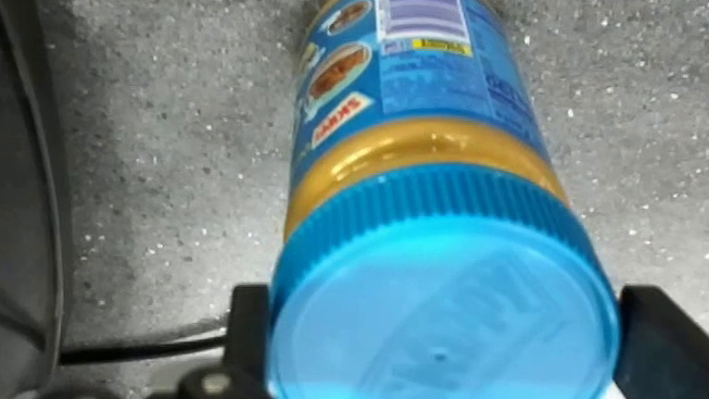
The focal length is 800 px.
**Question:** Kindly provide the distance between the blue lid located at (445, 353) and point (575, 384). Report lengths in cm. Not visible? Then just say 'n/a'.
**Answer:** The estimated distance from point (575, 384) to the blue lid located at (445, 353) is 2.7 centimeters.

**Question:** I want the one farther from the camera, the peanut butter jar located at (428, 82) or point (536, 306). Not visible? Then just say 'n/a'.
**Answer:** Looking at the peanut butter jar located at (428, 82) and point (536, 306), the one further back is the peanut butter jar located at (428, 82).

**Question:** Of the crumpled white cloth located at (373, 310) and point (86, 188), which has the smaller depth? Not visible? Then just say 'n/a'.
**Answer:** n/a

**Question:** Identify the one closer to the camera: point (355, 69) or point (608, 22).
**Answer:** Between point (355, 69) and point (608, 22), the lens is nearest to point (355, 69).

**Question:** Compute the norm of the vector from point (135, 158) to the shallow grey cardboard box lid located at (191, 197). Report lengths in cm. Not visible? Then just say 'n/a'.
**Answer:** n/a

